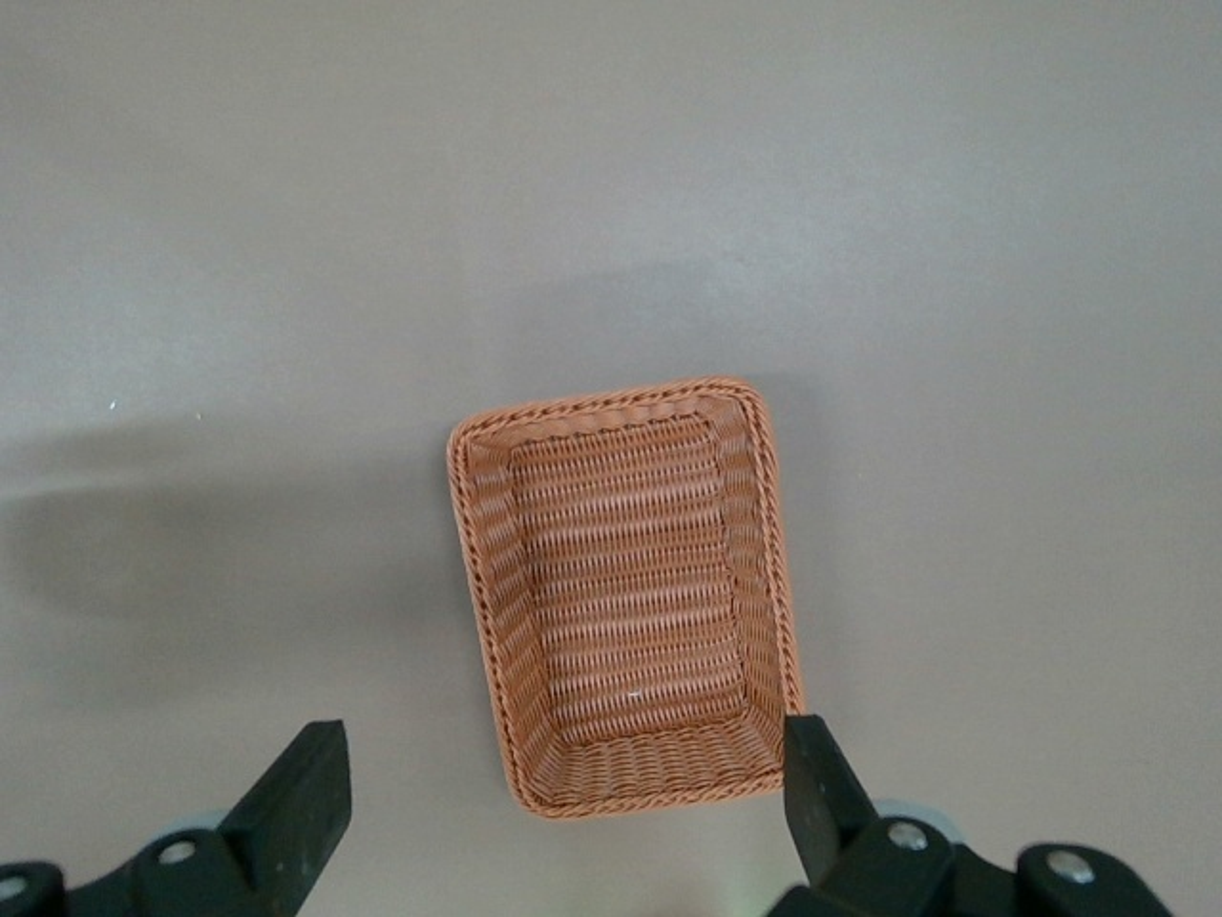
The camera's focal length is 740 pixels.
(1) Width of the basket at (621, 535) please. [cm] Number only.
Solution: 24
(2) depth of the basket at (621, 535)
[cm] Number only.
Solution: 62
